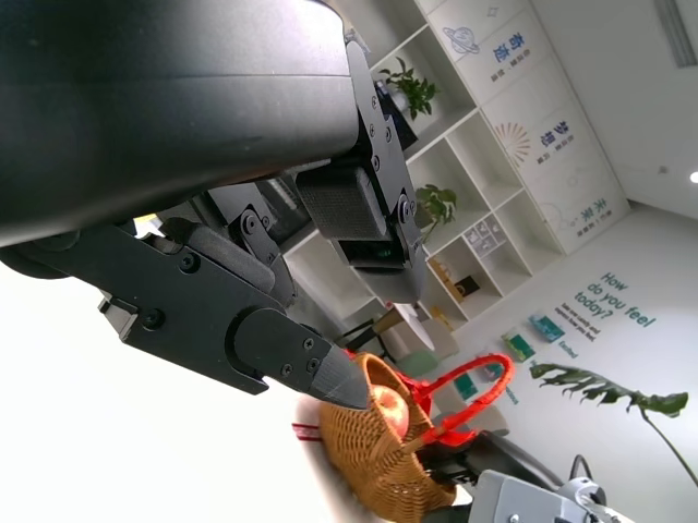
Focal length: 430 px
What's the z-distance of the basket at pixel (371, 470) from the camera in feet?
1.5 feet
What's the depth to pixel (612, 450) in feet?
8.1 feet
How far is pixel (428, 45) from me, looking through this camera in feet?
11.7 feet
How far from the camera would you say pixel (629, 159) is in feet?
11.5 feet
